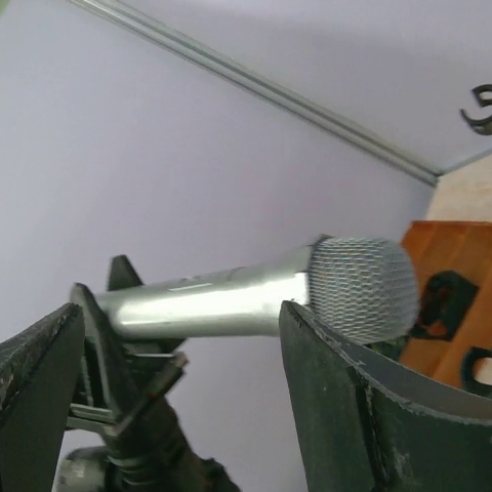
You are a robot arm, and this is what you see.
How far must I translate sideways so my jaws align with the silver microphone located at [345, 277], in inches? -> right: 2.4 in
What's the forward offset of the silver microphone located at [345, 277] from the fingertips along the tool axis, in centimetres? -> approximately 2.1 cm
